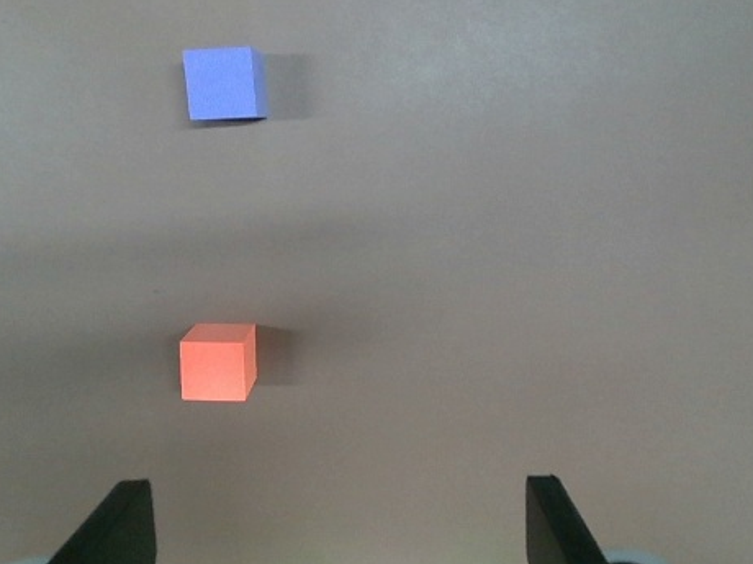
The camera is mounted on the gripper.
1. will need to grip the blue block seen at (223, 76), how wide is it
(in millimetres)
66 millimetres
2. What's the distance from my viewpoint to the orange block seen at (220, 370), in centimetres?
60.2 centimetres
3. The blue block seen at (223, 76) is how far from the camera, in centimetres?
54.5 centimetres
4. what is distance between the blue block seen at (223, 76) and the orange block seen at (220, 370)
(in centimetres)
27.1 centimetres
